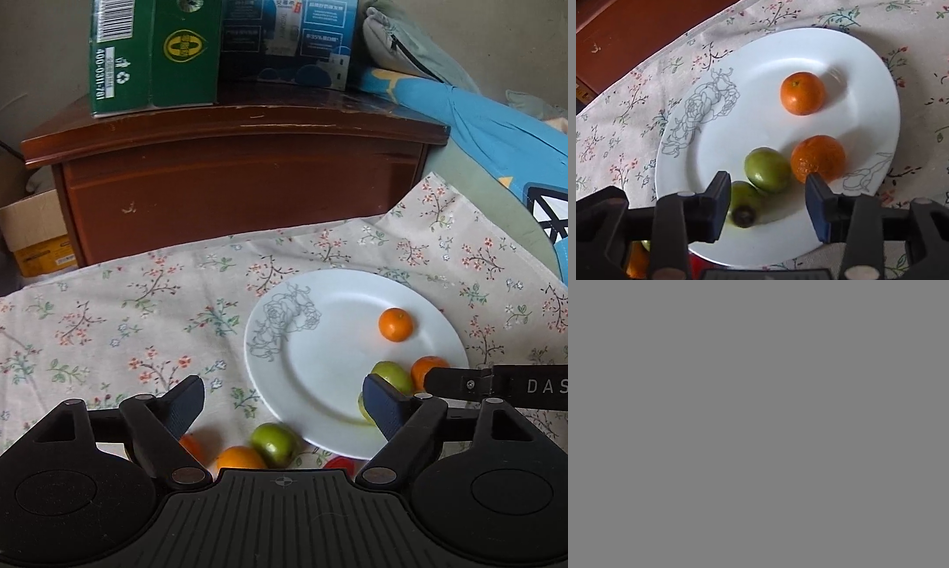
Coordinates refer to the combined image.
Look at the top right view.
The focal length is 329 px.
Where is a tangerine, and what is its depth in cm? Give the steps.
Pixel: (818, 158)
Opposite edges: (790, 160), (846, 157)
Size in the image = sqrt((846 - 790)**2 + (160 - 157)**2) = 56 px
Actual size ~ 3.5 cm
Distance = focal length * actual size / size in the image = 329 * 3.5 / 56 = 20.6 cm
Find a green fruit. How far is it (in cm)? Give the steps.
Pixel: (767, 170)
Opposite edges: (750, 152), (785, 188)
Size in the image = sqrt((785 - 750)**2 + (188 - 152)**2) = 50 px
Actual size ~ 3.4 cm
Distance = focal length * actual size / size in the image = 329 * 3.4 / 50 = 22.4 cm
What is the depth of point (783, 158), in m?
0.213
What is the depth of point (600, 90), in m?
0.429
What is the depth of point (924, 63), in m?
0.226
